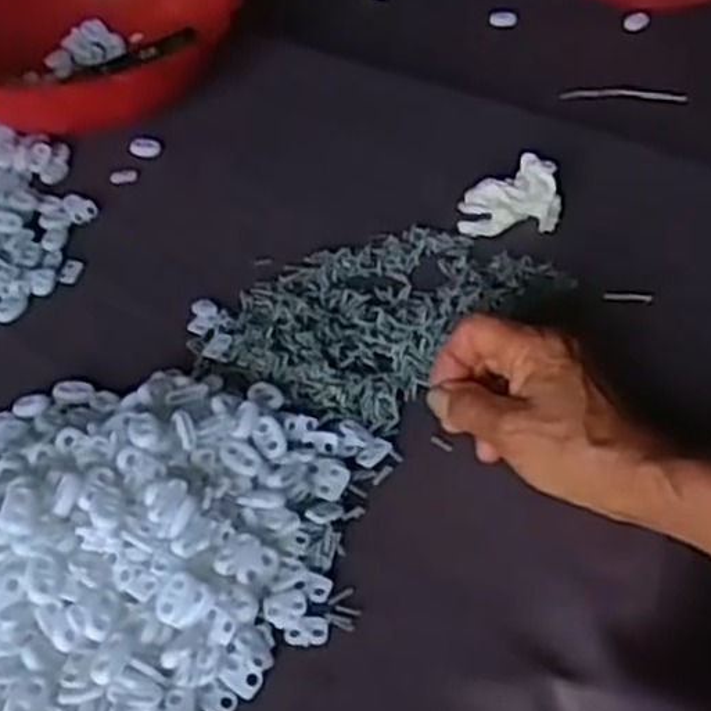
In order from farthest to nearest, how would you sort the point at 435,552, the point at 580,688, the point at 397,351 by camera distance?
the point at 397,351, the point at 435,552, the point at 580,688

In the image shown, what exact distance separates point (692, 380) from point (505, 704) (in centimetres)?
25.1

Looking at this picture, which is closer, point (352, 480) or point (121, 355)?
point (352, 480)

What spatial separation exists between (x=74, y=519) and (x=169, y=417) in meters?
0.076

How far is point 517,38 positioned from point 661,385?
0.423 meters

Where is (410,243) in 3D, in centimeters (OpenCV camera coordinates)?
(3.4, -6.9, 63.9)

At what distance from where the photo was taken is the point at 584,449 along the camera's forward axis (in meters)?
0.456

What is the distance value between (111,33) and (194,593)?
1.859 feet

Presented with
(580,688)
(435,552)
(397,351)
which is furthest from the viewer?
(397,351)

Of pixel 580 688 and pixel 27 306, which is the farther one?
pixel 27 306

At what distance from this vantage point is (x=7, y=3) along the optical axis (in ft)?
2.726

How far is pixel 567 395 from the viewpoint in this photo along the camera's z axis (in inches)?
18.21

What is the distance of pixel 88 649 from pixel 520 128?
50.0cm

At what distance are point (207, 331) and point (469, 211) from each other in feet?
0.610

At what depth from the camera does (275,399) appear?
20.98 inches

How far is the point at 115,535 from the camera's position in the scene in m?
0.456

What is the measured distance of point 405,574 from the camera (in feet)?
1.546

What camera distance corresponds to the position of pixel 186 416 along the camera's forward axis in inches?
20.04

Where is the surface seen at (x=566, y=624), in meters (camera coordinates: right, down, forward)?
(0.089, 0.113, 0.447)

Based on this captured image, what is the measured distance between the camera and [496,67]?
0.930m

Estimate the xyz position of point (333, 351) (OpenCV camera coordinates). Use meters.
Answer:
(-0.012, -0.002, 0.566)

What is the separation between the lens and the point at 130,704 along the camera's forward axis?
1.367 feet

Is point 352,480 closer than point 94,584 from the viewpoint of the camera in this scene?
No
